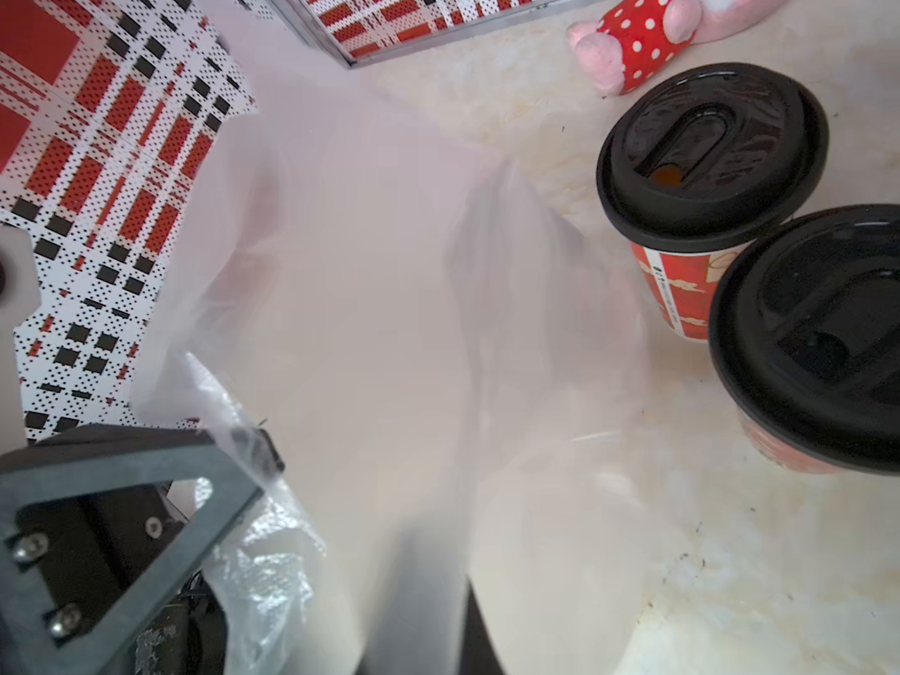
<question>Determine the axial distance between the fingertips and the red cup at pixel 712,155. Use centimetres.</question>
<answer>Approximately 13.1 cm</answer>
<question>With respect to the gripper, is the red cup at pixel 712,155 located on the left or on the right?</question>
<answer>Right</answer>
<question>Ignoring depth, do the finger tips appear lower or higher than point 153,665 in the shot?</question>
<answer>Higher</answer>
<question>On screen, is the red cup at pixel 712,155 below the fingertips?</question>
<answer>No</answer>
